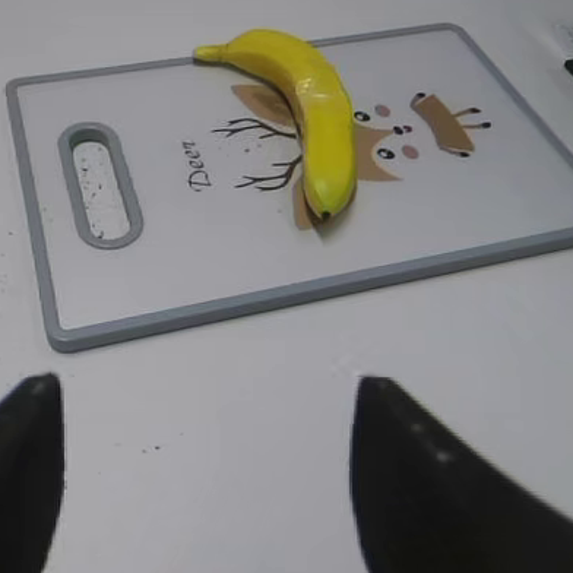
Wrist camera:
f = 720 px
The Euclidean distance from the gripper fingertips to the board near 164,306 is 0.287 metres.
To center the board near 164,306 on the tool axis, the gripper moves 0.022 metres left and 0.105 metres down.
